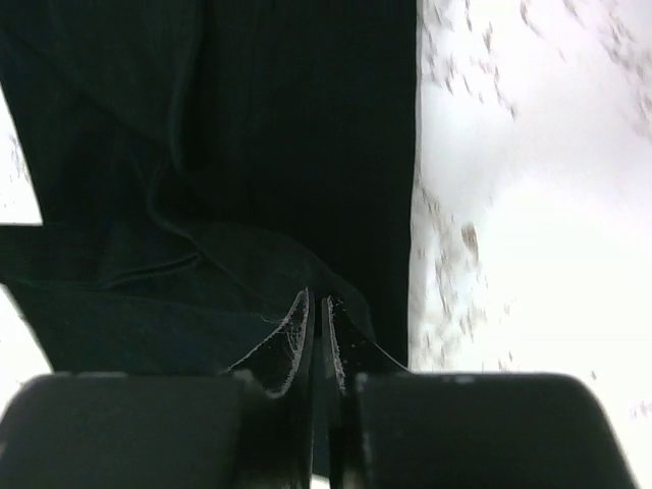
how far sideways is the black cloth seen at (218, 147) from the tool tip
(Unit: inches) A rough figure will do. -> Left: 2 inches
how far till the fingertips are even with the black cloth
(Unit: inches) A rough figure will do. -> 4 inches
